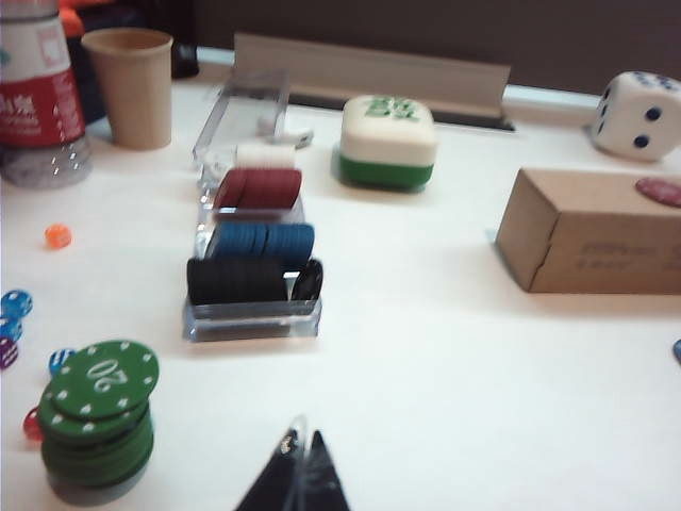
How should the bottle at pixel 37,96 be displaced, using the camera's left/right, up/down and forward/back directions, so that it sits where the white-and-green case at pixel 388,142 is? Right: 25.5 cm, then down: 1.6 cm, then forward: 6.7 cm
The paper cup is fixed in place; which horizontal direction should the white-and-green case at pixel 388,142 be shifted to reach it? Left
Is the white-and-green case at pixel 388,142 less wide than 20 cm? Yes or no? Yes
